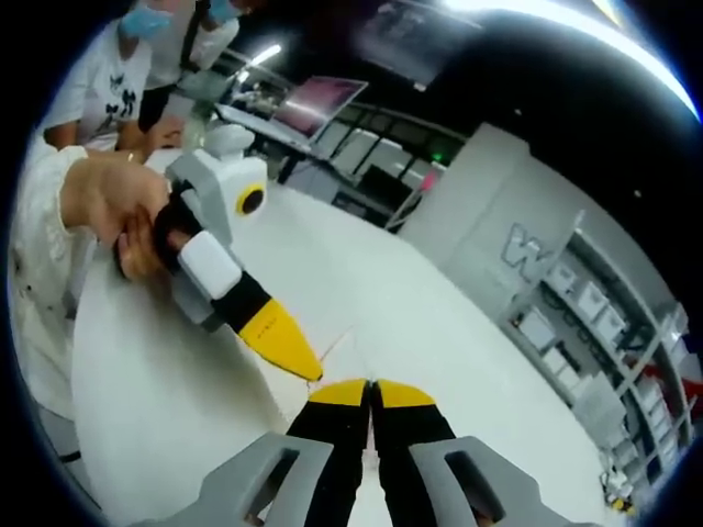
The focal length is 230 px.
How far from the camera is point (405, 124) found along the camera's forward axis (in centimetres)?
384.6

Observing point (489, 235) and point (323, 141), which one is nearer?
point (489, 235)

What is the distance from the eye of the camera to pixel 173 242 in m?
0.10

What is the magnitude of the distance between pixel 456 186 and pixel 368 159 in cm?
231.0

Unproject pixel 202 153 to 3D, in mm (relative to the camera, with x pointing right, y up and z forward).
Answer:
(-120, 87, 122)

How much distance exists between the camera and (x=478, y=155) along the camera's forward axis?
97.04 inches

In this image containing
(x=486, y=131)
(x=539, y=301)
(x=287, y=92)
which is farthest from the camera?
(x=287, y=92)

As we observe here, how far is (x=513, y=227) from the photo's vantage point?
2.33m

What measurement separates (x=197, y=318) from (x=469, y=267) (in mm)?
2820

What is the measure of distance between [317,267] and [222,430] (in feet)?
0.93

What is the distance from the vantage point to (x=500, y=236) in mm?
2417

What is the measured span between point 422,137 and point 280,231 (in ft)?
13.79

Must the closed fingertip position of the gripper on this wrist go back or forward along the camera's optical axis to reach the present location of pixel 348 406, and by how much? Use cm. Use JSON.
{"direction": "back", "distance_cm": 4.9}

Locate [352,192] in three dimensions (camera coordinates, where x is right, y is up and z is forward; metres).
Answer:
(-0.149, 0.825, 2.320)

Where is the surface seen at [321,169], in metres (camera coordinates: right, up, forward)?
(-0.502, 1.144, 2.389)

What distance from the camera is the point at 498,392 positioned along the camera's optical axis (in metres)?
0.37

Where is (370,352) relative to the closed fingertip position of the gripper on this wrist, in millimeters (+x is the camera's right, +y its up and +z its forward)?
(-6, -40, 135)

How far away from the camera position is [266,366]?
0.16 metres

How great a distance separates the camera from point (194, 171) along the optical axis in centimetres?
11.4

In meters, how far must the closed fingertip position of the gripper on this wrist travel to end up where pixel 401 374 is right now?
0.15

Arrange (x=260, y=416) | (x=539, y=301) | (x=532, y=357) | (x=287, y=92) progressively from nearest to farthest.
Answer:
(x=260, y=416) → (x=532, y=357) → (x=539, y=301) → (x=287, y=92)

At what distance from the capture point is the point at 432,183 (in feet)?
9.05

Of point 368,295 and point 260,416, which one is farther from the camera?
point 368,295

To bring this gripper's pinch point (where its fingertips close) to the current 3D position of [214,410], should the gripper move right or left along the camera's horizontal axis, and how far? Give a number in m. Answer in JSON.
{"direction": "left", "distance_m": 0.106}

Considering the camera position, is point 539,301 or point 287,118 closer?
point 287,118

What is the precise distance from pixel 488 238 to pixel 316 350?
9.105ft

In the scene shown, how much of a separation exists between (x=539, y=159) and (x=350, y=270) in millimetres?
3175
